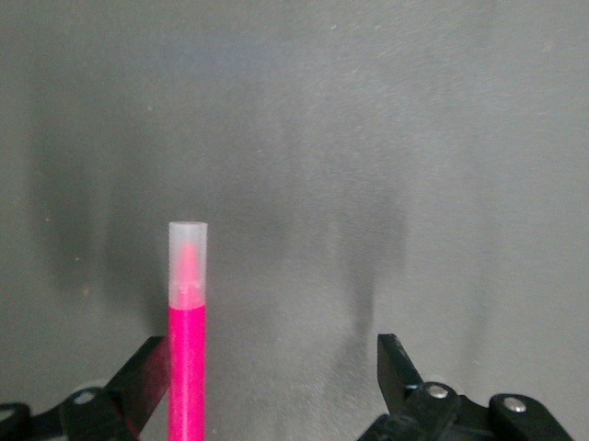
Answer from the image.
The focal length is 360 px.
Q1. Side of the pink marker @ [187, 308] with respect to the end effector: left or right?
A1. left

